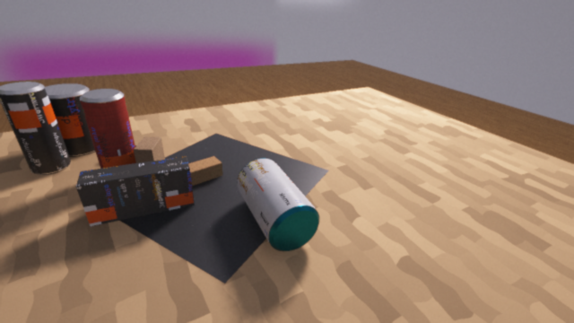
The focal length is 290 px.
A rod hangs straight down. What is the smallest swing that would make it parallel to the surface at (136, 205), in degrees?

0

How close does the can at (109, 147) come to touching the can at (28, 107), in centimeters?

6.8

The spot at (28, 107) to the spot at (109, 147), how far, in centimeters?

12.1

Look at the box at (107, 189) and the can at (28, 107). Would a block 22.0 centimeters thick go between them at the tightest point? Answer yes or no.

No

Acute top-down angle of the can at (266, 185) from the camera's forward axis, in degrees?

28

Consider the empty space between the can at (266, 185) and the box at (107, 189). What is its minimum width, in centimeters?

6.0

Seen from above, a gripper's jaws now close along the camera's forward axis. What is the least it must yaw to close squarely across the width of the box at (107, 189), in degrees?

24

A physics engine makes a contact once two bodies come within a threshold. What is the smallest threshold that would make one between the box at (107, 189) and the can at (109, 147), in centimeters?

5.4

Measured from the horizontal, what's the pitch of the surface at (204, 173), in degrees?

89

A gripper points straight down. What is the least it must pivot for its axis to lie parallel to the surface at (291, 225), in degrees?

0

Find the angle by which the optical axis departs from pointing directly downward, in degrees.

60

